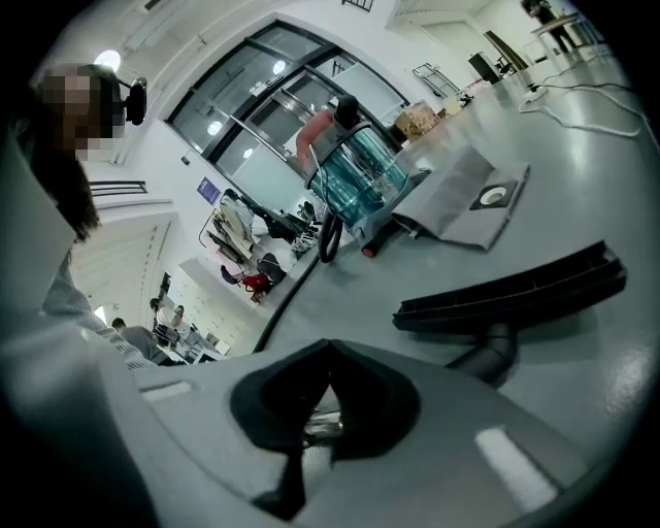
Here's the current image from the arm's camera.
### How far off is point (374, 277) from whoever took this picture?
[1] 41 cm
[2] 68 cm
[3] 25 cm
[1] 41 cm

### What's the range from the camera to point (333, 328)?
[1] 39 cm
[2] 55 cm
[1] 39 cm

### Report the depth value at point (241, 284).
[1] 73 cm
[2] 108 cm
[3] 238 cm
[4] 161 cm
[3] 238 cm

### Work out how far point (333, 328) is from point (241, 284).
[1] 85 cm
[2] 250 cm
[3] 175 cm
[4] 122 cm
[2] 250 cm

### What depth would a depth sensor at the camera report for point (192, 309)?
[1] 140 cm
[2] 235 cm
[2] 235 cm

